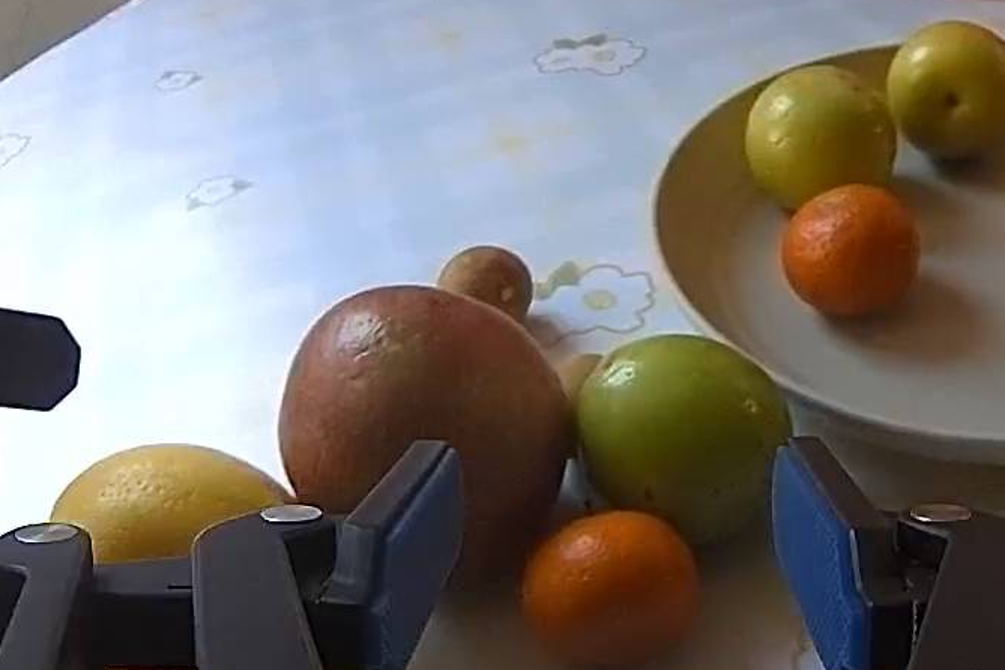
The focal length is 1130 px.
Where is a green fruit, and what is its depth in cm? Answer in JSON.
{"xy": [681, 421], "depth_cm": 23.1}
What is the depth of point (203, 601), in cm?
8.0
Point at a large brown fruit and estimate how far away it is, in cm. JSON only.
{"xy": [397, 367], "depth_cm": 22.4}
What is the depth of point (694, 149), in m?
0.351
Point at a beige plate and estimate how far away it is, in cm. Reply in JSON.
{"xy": [989, 367], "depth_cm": 28.4}
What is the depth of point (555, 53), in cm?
47.5
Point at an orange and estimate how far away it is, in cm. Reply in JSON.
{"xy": [613, 583], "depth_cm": 21.1}
